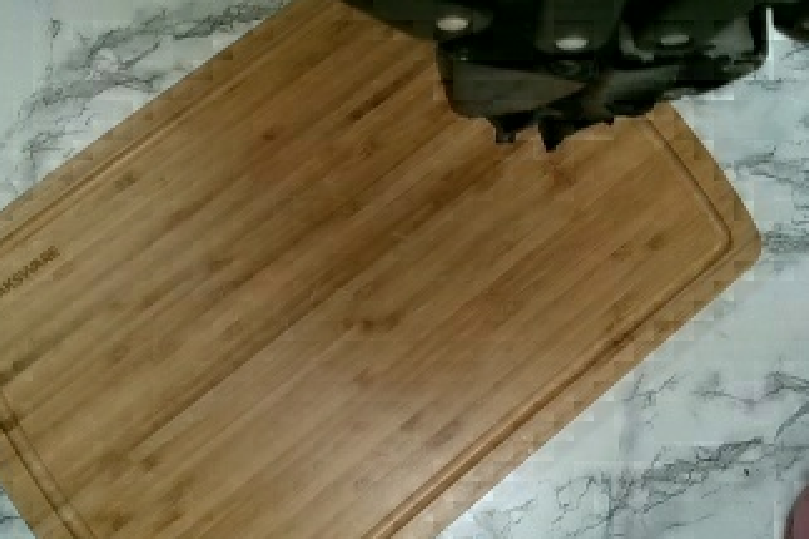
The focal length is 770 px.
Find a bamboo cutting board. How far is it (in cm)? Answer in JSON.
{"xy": [341, 307], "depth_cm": 43.1}
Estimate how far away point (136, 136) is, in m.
0.457
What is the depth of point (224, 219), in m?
0.444
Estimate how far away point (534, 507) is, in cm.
41.9
